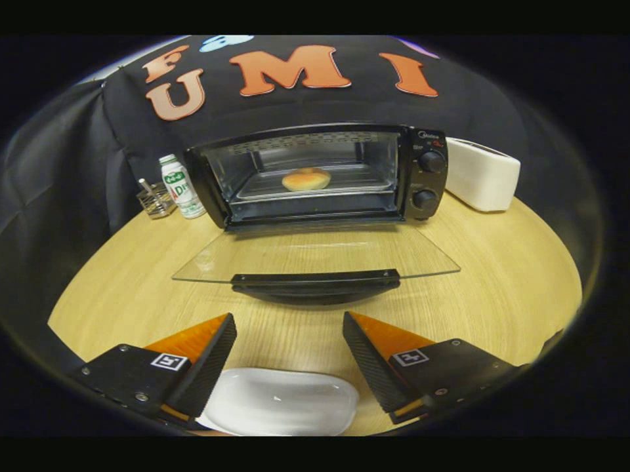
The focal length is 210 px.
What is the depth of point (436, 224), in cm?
28.6
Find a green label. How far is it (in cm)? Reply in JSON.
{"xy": [175, 177], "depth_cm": 40.7}
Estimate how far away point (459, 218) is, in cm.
28.2
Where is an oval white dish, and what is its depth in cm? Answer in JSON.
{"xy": [281, 401], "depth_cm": 14.1}
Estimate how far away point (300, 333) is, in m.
0.20
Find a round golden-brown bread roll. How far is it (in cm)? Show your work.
Pixel: (306, 179)
Endpoints: (281, 181), (330, 177)
Size in the image = sqrt((330 - 281)^2 + (181 - 177)^2) = 49 px
True size ≈ 7.6 cm
Distance from the camera = focal length * true size / size in the image = 210 * 7.6 / 49 = 32.6 cm
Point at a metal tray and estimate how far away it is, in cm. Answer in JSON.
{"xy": [367, 187], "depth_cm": 28.1}
